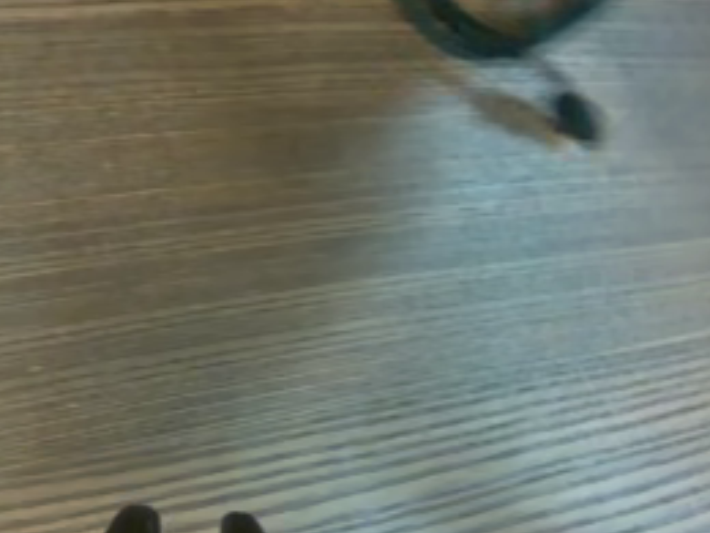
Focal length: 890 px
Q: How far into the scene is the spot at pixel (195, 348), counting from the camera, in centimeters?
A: 25 cm.
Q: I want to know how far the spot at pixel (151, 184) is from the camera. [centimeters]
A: 23 cm.
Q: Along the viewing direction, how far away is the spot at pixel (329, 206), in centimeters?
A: 26 cm.
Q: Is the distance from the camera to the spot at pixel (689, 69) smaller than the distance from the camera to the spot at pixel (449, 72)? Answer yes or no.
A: No.
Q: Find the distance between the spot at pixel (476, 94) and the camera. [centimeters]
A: 28 cm.
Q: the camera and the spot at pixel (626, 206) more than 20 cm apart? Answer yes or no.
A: Yes.
